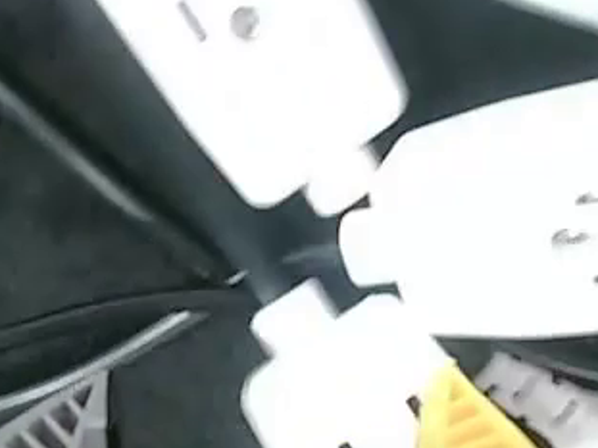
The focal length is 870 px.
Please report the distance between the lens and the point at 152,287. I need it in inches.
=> 5.7 in
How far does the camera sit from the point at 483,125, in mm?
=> 121 mm
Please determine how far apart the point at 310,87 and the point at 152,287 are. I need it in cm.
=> 4.6 cm
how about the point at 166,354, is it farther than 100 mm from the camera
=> Yes
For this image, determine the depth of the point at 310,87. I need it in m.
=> 0.119 m
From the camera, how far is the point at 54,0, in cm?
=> 13.2 cm
